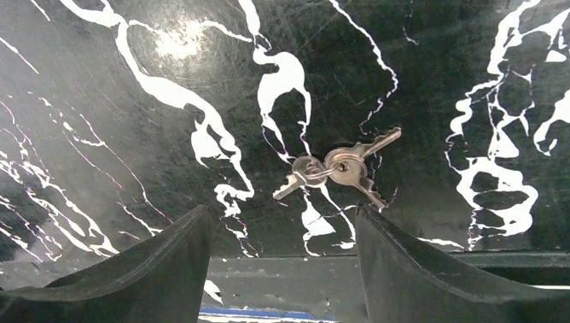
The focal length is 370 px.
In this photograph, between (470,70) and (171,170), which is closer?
(470,70)

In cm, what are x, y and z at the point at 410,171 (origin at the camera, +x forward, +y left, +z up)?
(13.8, -4.7, -0.4)

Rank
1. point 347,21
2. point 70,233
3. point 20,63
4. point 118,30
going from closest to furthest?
point 347,21, point 118,30, point 20,63, point 70,233

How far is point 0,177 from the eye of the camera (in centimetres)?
21.9

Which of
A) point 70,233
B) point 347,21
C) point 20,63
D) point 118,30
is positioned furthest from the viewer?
point 70,233

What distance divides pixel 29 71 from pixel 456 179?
0.18 m

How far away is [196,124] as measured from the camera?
0.491 ft

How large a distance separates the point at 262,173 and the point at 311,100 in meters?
0.04

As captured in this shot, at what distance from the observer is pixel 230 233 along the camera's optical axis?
19.8cm

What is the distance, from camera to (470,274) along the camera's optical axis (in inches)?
3.08

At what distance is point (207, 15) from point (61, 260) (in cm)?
25.4

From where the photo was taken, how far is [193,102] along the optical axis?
0.14m

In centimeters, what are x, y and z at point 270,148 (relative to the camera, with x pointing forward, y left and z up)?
(14.8, 0.6, 0.5)

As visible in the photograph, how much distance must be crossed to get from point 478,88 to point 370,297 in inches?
2.91

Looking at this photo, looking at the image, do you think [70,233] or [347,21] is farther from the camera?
[70,233]

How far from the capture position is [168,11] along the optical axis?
0.12m

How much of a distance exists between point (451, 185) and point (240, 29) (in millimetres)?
94

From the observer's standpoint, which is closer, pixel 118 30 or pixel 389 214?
pixel 118 30

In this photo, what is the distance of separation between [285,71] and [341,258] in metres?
0.11

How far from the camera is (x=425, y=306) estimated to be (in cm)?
7.3

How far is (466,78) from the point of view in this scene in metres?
0.11

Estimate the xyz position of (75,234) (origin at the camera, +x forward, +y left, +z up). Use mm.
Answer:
(246, 140, -49)

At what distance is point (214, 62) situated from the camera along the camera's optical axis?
5.04 inches
